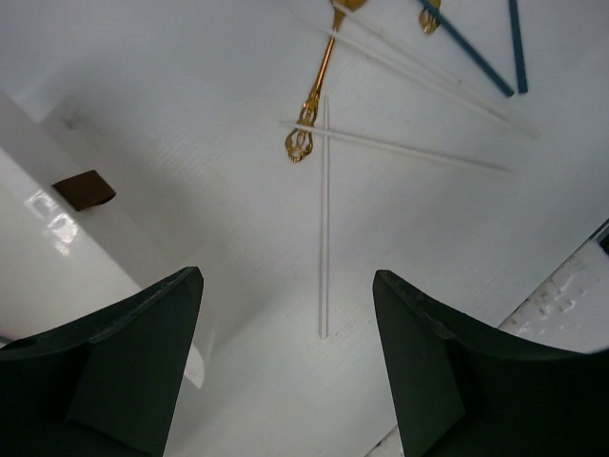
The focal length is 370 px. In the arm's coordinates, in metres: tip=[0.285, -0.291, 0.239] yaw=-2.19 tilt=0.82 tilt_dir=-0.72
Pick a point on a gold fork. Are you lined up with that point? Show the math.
Gold fork: at (299, 148)
Spot straight below the gripper: (272, 236)
Gap right in the picture ≈ 0.025 m
Gap up in the picture ≈ 0.084 m
Picture right, in the arm's axes = (cos(yaw), sin(yaw)) = (cos(-2.19), sin(-2.19)) = (-0.580, -0.814)
Picture up, in the arm's axes = (-sin(yaw), cos(yaw)) = (0.814, -0.580)
Move = gap right * picture right + gap up * picture up = 0.025 * (-0.580, -0.814) + 0.084 * (0.814, -0.580) = (0.054, -0.069) m
Goal = tip + move = (0.285, -0.291) + (0.054, -0.069) = (0.339, -0.360) m
Distance to move = sqrt(0.054^2 + (-0.069)^2) = 0.088 m
Lined up (within 0.02 m)? 0.088 >= 0.02, so no
